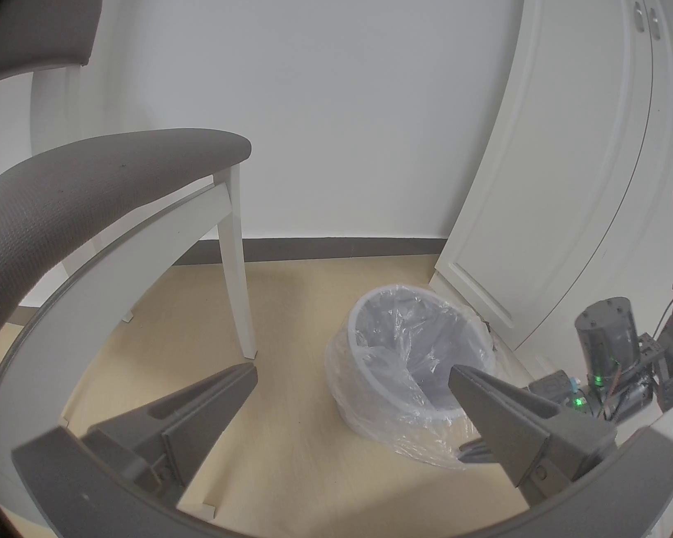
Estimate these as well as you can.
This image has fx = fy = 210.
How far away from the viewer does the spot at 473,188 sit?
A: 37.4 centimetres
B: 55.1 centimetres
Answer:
B
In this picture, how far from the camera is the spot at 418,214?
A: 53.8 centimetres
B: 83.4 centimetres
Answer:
B
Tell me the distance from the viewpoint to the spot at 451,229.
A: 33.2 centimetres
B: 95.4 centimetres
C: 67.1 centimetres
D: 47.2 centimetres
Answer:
B
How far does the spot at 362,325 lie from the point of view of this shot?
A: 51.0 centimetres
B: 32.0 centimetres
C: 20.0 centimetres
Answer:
B
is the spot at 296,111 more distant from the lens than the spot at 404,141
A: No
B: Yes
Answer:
A
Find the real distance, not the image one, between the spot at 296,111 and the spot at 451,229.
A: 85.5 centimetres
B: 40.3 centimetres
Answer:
A
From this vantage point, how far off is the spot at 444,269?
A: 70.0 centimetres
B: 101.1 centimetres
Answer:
A
